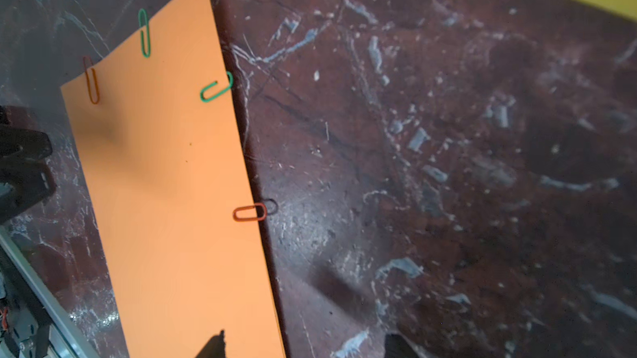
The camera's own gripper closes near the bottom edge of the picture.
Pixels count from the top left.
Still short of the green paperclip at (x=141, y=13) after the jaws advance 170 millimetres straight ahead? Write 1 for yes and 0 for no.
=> 0
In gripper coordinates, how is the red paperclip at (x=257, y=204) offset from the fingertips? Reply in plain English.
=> Approximately 22 millimetres to the left, 27 millimetres up and 49 millimetres forward.
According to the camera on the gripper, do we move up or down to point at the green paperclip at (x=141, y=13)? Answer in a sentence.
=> That's a move up.
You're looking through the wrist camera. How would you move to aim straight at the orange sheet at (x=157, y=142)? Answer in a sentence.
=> That's 84 millimetres to the left and 43 millimetres up.
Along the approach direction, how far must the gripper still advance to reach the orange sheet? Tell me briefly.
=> 87 millimetres.
